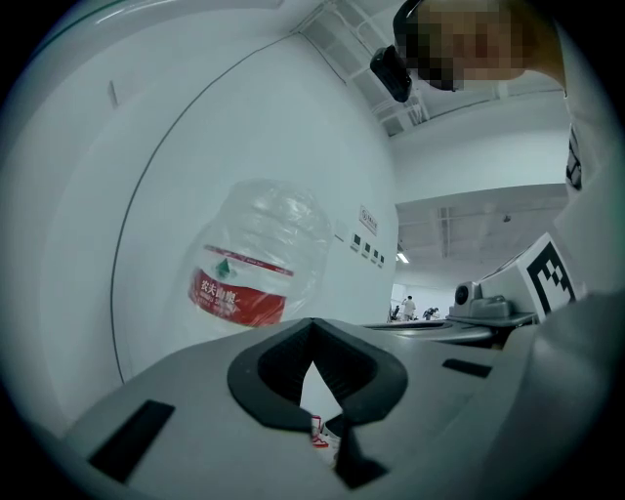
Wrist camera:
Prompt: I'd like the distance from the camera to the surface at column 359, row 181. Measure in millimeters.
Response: About 896 millimeters.

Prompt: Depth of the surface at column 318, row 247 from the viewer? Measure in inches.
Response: I'd say 10.8 inches.

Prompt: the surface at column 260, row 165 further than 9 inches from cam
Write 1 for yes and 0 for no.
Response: 1

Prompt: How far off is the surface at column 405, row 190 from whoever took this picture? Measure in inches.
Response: 53.2 inches, roughly.

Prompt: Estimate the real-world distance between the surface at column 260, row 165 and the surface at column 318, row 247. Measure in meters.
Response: My estimate is 0.375 meters.

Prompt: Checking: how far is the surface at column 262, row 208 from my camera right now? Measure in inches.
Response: That's 8.9 inches.

